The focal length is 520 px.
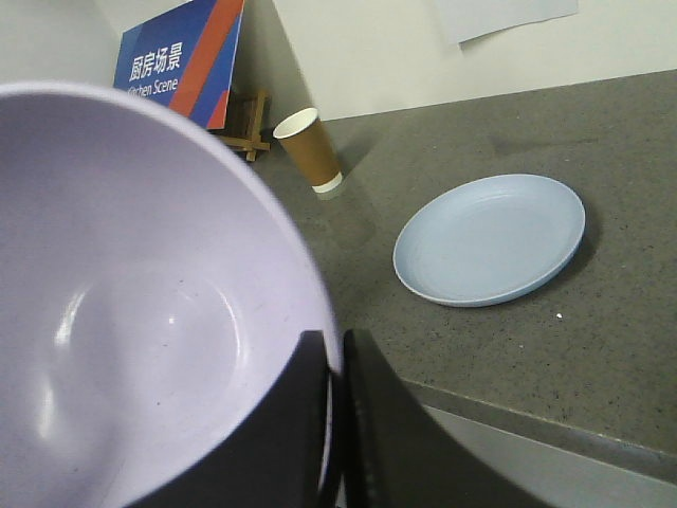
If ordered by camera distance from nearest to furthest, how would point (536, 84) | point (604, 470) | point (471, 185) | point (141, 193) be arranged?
point (141, 193), point (604, 470), point (471, 185), point (536, 84)

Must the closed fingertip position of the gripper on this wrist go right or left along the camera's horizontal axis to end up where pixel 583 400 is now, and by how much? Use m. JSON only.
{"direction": "right", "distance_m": 0.203}

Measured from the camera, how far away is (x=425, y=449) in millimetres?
72

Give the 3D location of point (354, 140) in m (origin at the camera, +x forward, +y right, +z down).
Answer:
(1.050, 0.036, -0.184)

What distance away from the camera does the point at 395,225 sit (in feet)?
2.469

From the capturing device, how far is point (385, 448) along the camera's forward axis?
7.1 cm

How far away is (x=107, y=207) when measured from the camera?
15.6 centimetres

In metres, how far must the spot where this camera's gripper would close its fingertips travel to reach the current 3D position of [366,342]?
0.014

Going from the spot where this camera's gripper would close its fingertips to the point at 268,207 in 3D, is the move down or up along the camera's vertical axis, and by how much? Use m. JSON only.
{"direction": "up", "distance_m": 0.036}

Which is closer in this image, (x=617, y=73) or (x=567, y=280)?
(x=567, y=280)

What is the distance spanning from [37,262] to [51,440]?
0.175 ft

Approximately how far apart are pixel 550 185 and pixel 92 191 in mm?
575

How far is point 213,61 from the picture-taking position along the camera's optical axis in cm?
105.3

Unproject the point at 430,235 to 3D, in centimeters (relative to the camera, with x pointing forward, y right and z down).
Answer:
(67.5, 12.0, 0.5)

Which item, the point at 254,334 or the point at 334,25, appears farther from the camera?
the point at 334,25

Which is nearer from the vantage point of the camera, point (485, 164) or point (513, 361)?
point (513, 361)

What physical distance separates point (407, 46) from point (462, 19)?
0.133 metres

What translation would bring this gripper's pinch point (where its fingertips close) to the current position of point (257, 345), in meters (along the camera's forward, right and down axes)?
(0.039, -0.024, 0.005)

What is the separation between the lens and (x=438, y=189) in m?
0.775

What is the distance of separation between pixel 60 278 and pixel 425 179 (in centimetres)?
69.4

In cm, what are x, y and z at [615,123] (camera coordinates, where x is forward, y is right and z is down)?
(70.9, 37.4, -14.5)

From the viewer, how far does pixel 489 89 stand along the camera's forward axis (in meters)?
0.926

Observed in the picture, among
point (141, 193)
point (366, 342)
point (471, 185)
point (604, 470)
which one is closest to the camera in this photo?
point (366, 342)

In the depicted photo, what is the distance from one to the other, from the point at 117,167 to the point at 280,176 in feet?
3.072

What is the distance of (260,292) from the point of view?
156 mm

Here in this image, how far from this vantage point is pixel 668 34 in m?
0.719

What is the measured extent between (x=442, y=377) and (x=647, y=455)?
17.9 centimetres
